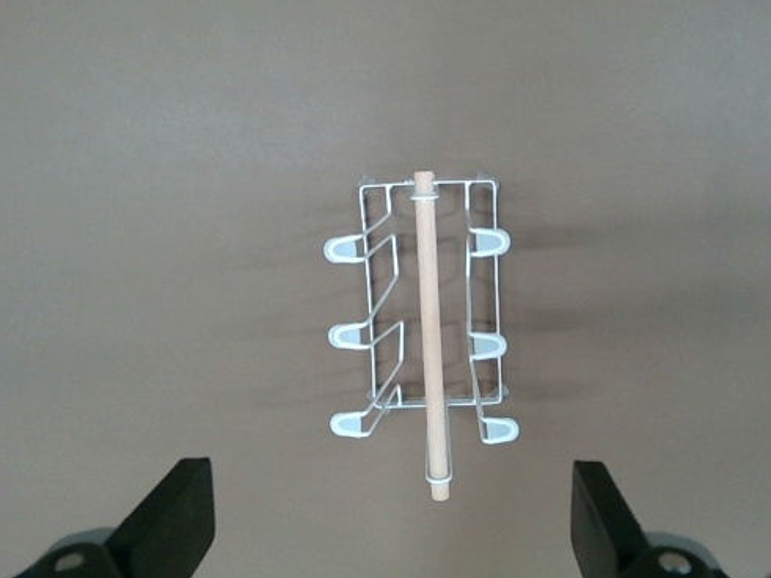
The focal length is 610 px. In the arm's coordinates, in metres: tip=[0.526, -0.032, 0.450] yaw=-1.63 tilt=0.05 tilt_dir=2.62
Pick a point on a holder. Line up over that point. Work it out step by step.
Holder: pixel (423, 316)
Going straight down, the gripper lands at: (424, 303)
Offset right in the image ≈ -0.001 m
Offset up in the image ≈ -0.010 m
Image right, in the arm's axes = (cos(yaw), sin(yaw)) = (cos(-1.63), sin(-1.63)) = (-0.059, -0.998)
Image up, in the arm's axes = (-sin(yaw), cos(yaw)) = (0.998, -0.059)
Move = offset right × image right + offset up × image up = -0.001 × (-0.059, -0.998) + (-0.010) × (0.998, -0.059) = (-0.010, 0.002) m
Target = tip + move = (0.526, -0.032) + (-0.010, 0.002) = (0.516, -0.030) m
Length of the move = √((-0.010)² + 0.002²) = 0.010 m
Lined up before moving (within 0.02 m)? 0.010 < 0.02, so yes
